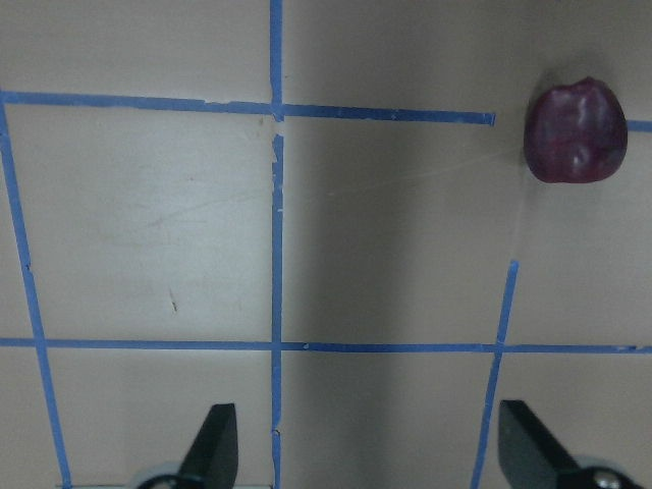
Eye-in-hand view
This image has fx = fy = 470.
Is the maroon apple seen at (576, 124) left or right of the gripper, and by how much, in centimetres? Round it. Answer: 19cm right
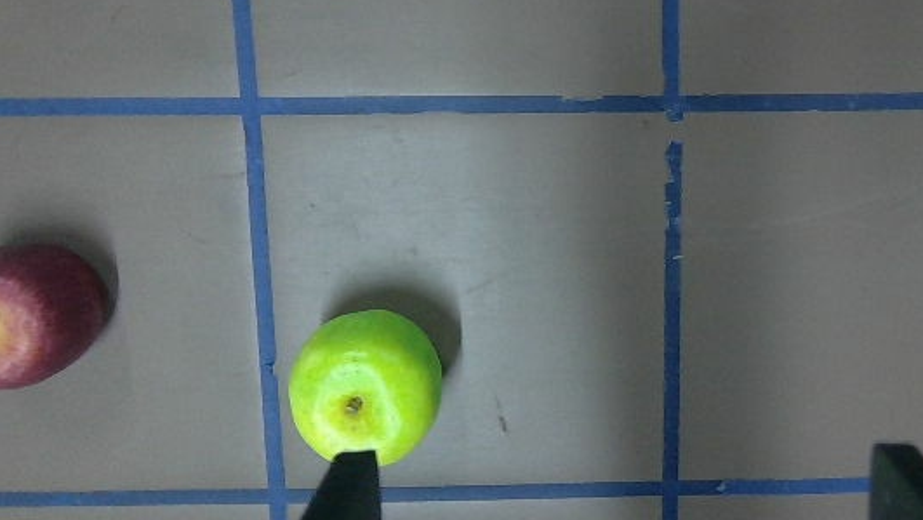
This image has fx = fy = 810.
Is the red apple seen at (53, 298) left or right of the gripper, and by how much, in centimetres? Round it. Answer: 28cm left
